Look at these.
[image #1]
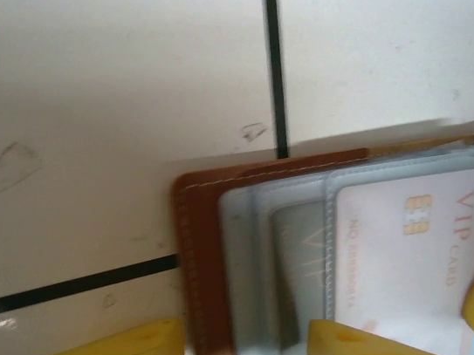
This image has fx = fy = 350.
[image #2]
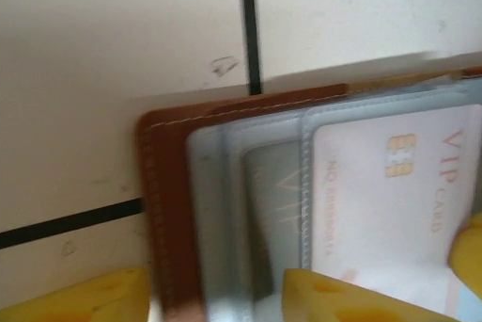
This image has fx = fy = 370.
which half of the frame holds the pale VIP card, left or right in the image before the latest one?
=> right
